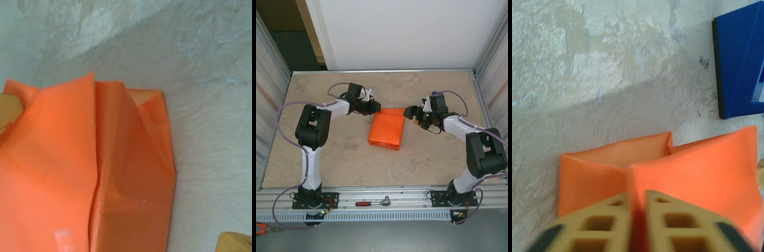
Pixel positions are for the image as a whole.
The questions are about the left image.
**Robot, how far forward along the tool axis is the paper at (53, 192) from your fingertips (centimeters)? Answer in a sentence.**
Depth-wise, along the approach, the paper at (53, 192) lies in front of the fingers by 5.4 centimeters.

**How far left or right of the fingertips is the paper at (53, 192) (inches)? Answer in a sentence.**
The side offset from the fingertips to the paper at (53, 192) works out to 1.2 inches left.

